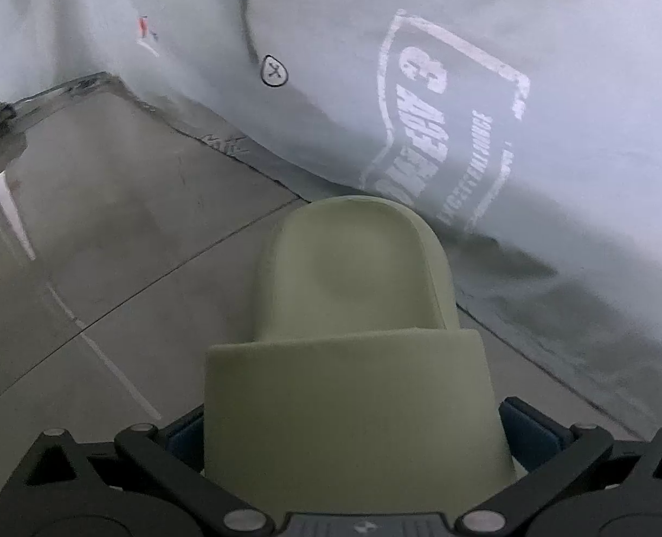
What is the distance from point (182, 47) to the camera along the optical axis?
0.338 m

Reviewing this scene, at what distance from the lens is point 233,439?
0.096m

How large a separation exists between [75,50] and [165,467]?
0.978 m

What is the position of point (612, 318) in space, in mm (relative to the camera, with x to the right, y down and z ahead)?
(140, 22, 165)

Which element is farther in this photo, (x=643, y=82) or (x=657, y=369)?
(x=657, y=369)

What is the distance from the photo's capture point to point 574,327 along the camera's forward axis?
0.185 metres

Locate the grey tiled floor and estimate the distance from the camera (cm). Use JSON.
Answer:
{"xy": [94, 238], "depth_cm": 32.1}

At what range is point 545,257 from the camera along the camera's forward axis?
18.6cm

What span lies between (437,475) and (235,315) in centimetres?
17.8

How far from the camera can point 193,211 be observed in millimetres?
328

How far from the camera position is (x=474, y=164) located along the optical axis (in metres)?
0.192

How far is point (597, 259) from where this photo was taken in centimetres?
15.9

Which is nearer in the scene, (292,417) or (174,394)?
(292,417)

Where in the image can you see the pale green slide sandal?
(348, 347)

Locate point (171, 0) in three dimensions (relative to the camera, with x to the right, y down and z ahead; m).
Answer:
(-0.161, -0.264, 0.309)

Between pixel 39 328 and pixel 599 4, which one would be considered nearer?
pixel 599 4

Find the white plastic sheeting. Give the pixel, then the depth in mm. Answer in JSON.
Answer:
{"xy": [609, 76], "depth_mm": 111}

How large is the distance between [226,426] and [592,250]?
0.169m

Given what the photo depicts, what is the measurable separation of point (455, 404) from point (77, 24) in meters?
0.947

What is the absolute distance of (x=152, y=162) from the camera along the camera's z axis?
1.351ft
